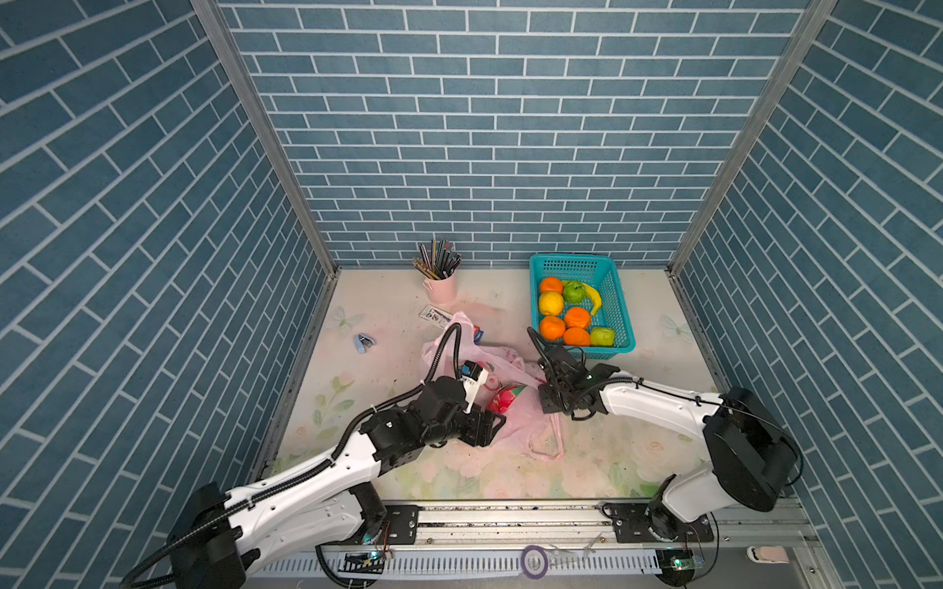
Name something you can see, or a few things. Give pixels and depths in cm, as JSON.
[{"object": "green pepper in basket", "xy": [574, 290], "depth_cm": 109.7}, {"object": "small blue clip", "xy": [362, 341], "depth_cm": 102.3}, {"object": "pink pencil cup", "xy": [440, 292], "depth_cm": 108.1}]
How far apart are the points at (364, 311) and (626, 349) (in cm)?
76.3
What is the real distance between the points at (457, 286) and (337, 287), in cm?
39.6
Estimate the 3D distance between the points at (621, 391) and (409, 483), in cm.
52.2
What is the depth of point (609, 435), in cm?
87.7
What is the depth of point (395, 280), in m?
1.208
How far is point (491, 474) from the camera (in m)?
0.821
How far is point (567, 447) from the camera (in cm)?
86.3
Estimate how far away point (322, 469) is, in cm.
47.9
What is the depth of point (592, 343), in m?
0.994
